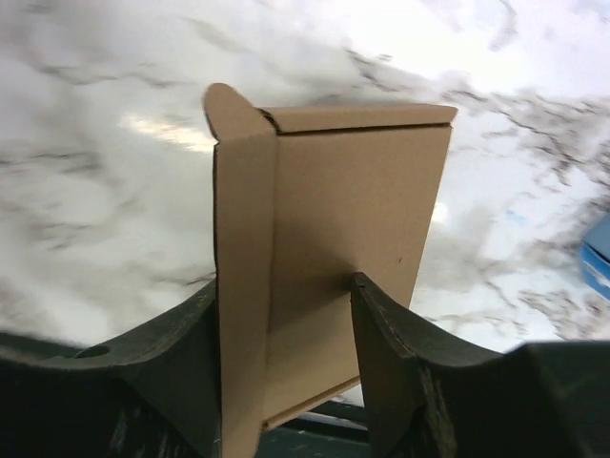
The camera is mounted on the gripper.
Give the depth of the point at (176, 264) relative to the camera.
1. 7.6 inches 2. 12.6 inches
1
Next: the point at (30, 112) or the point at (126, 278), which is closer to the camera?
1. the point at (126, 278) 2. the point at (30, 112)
2
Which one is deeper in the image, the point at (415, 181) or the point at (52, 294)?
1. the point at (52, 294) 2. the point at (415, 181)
1
